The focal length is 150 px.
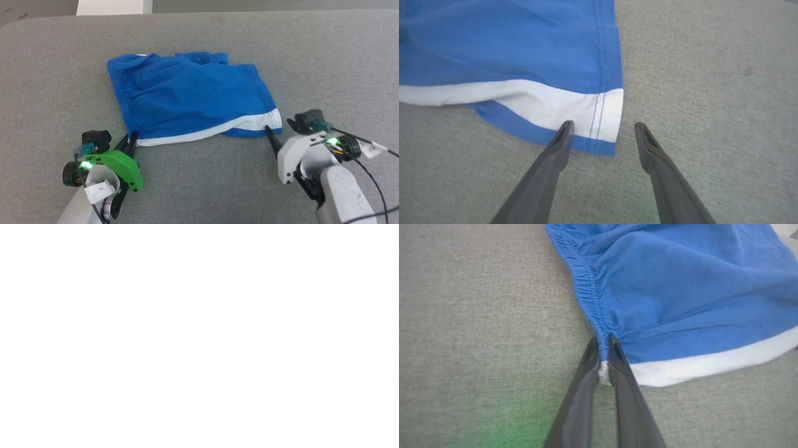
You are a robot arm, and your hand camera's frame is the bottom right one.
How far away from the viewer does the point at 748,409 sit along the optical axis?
102mm

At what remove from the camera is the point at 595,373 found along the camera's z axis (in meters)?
0.077

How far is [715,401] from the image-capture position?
100mm

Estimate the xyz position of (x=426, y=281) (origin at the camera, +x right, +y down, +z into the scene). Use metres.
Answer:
(-0.122, -0.035, 0.103)

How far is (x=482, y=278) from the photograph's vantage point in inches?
4.30

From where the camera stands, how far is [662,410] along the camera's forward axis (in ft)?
0.303

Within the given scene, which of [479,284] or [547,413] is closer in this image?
[547,413]

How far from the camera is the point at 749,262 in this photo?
0.453 ft

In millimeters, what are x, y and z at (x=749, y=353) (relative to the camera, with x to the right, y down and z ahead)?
(119, 18, 115)

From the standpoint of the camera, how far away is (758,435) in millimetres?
96

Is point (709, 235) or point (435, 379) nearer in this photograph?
point (435, 379)

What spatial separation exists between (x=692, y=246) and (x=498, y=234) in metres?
0.178

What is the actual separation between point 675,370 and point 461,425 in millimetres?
126

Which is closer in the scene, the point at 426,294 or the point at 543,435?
the point at 543,435

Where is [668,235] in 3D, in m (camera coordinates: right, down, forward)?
(0.068, -0.090, 0.143)

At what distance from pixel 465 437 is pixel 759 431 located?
0.181 m

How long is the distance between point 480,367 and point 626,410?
0.274ft

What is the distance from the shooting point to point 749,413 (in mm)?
101

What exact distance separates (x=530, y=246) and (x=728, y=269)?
0.158 meters

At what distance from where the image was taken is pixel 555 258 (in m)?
0.128

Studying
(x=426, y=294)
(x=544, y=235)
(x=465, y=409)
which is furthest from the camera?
(x=544, y=235)

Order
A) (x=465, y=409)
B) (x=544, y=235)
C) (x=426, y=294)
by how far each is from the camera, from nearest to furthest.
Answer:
(x=465, y=409), (x=426, y=294), (x=544, y=235)

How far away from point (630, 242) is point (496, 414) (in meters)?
0.137
